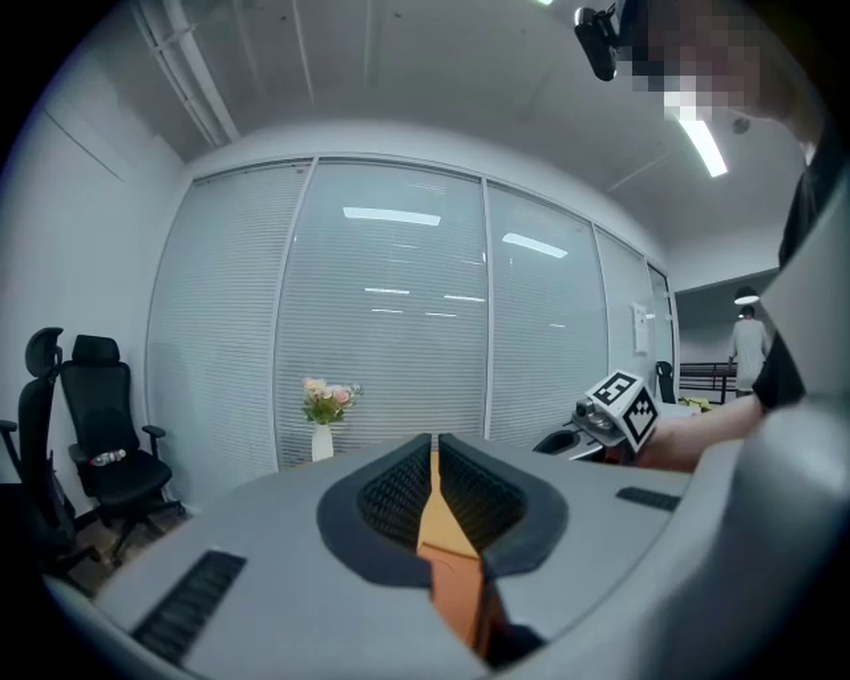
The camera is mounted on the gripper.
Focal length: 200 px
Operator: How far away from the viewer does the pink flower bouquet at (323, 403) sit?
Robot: 56.3 cm
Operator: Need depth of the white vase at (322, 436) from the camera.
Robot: 58.9 cm
